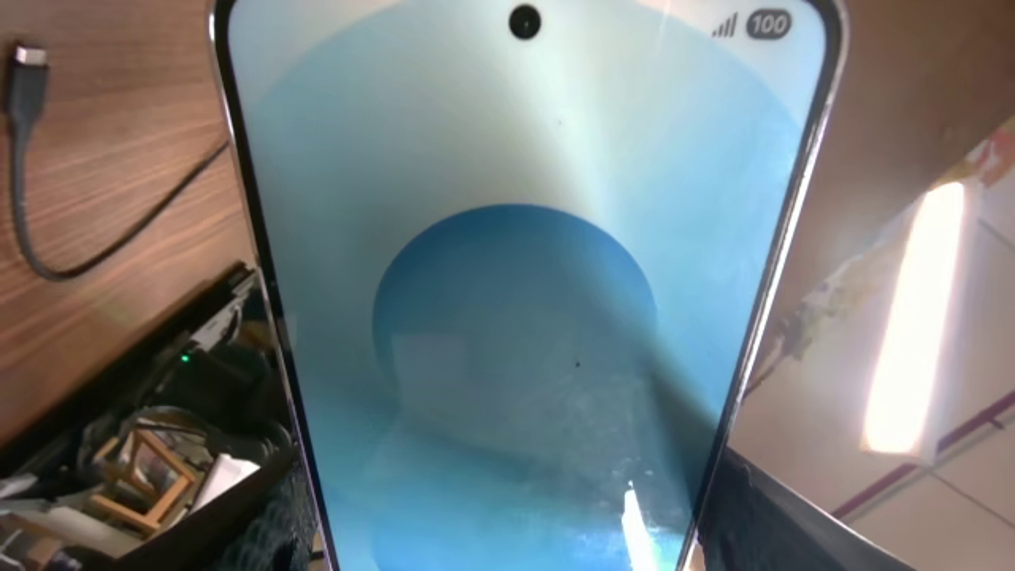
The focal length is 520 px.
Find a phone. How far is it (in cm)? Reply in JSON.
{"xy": [524, 160], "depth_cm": 6.2}
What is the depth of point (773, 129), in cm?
6.1
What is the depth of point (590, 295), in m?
0.07
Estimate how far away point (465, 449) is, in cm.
8.1
